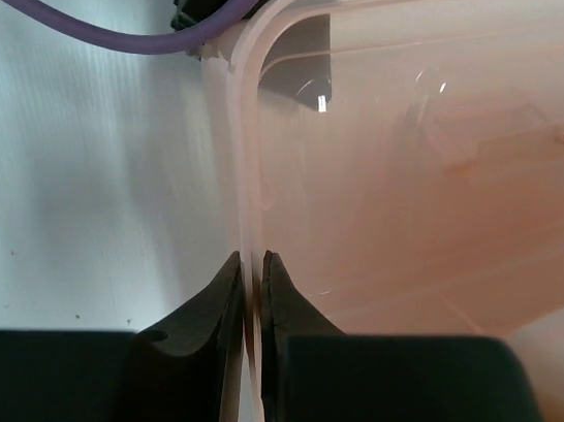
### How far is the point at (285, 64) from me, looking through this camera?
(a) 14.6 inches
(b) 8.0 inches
b

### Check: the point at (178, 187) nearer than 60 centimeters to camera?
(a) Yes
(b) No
a

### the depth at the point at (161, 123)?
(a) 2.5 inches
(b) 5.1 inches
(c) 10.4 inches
c

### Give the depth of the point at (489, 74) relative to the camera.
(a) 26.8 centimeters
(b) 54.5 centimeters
a

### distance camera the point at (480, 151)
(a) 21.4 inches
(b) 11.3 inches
b

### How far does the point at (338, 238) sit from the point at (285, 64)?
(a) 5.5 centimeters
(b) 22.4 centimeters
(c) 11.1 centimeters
c

